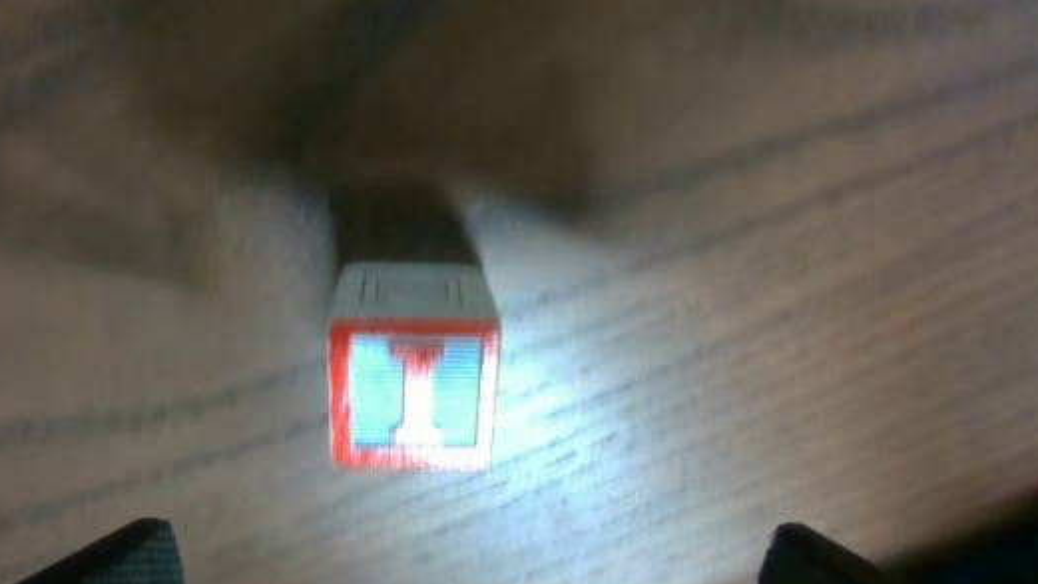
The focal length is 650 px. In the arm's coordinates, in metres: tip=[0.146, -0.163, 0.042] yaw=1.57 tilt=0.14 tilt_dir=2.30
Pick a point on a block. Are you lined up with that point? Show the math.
Block: at (413, 333)
Going straight down, the gripper lands at: (446, 464)
Error right in the picture ≈ -0.005 m
Error up in the picture ≈ 0.026 m
Picture right, in the arm's axes = (cos(yaw), sin(yaw)) = (cos(1.57), sin(1.57)) = (0.001, 1.000)
Picture up, in the arm's axes = (-sin(yaw), cos(yaw)) = (-1.000, 0.001)
Move = error right × picture right + error up × picture up = -0.005 × (0.001, 1.000) + 0.026 × (-1.000, 0.001) = (-0.026, -0.005) m
Goal = tip + move = (0.146, -0.163) + (-0.026, -0.005) = (0.120, -0.168) m
Distance to move = √((-0.026)² + (-0.005)²) = 0.026 m
Lined up (within 0.02 m)? 0.026 ≥ 0.02, so no
